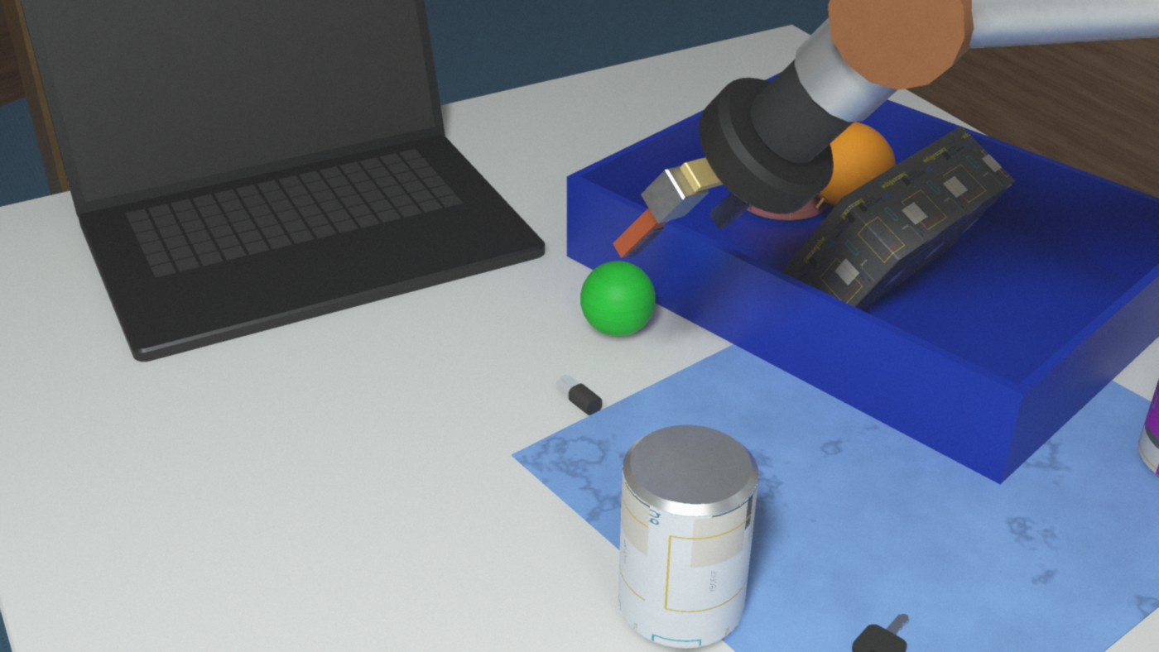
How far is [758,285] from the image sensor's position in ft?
3.149

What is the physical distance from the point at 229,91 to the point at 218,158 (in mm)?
59

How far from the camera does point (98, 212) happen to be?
1.138 m

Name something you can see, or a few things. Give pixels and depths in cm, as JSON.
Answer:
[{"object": "box", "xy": [900, 220], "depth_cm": 96.4}, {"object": "laptop", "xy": [261, 161], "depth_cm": 119.1}]

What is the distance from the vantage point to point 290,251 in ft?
3.573

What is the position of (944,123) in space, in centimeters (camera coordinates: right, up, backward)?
(31.2, 17.3, -114.2)

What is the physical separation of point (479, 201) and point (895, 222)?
14.63 inches

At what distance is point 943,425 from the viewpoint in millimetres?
891

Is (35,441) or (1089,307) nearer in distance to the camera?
(35,441)

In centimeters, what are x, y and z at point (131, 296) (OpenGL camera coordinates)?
(-34.6, 2.3, -103.3)

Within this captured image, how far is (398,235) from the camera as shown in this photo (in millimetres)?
1110

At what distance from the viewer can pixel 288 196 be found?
116.2 cm

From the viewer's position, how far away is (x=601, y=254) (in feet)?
3.516

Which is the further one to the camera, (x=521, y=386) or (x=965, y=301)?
(x=965, y=301)

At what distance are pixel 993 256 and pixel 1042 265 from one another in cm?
3.9

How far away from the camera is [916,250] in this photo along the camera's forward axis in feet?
3.158

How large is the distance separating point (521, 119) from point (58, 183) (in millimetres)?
1274

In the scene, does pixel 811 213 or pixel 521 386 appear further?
pixel 811 213
